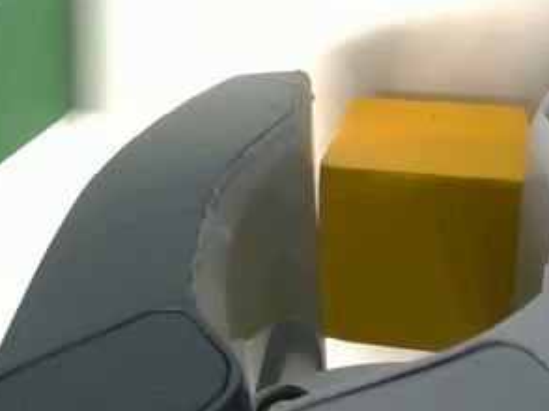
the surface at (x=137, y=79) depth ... 8 inches
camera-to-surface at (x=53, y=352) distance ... 3 inches
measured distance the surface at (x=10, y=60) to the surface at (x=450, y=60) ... 4 inches
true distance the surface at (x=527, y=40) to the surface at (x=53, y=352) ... 5 inches
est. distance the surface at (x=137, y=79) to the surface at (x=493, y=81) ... 4 inches
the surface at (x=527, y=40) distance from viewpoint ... 7 inches
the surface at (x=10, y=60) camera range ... 7 inches
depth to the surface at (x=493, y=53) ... 7 inches
